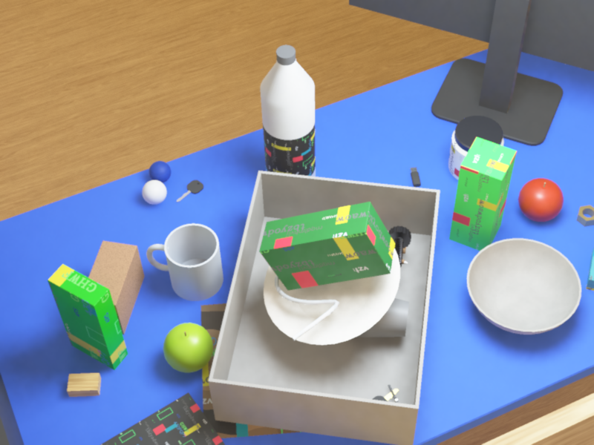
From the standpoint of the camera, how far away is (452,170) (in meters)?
1.858

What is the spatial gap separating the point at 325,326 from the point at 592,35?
682 mm

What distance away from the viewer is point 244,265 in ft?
5.465

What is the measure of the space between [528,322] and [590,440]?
23.95 inches

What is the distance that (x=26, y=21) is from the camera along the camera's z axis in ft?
11.089

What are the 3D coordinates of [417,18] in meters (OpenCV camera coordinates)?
(0.220, -0.373, 1.902)

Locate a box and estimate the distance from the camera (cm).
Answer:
(328, 246), 152.7 cm

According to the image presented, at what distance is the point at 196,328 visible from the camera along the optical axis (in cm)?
160.9

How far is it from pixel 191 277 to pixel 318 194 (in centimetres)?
25.8

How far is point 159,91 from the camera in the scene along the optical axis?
317.1 centimetres

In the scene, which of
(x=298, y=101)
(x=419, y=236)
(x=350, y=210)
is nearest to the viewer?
(x=350, y=210)

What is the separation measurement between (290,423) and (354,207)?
0.335 meters

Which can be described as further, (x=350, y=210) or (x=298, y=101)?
(x=298, y=101)

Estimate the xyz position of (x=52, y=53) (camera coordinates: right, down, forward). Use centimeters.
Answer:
(-77.0, -53.2, 328.5)

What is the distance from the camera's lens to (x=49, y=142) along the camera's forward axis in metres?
3.054

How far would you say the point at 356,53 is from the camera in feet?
10.683

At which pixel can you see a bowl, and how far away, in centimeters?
(523, 285), 171.9 centimeters

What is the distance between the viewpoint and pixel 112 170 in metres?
2.980

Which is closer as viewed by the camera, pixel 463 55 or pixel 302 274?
pixel 302 274
